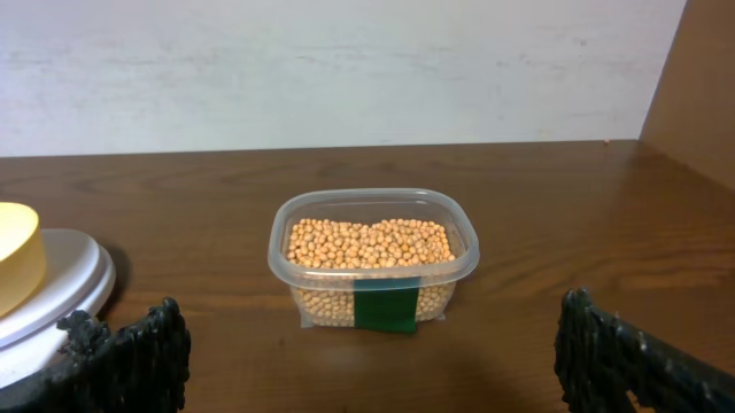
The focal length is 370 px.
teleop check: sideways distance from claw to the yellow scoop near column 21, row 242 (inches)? Left 9.6 in.
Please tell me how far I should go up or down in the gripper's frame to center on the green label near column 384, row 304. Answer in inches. Down 4.3 in.
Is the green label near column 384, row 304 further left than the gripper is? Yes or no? No.
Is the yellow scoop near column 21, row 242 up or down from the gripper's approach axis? Down.
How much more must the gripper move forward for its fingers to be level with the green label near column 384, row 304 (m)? 0.147 m.
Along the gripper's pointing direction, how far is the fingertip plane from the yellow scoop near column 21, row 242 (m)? 0.152 m.
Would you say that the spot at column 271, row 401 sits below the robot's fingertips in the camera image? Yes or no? Yes.
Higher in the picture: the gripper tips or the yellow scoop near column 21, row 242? The yellow scoop near column 21, row 242.
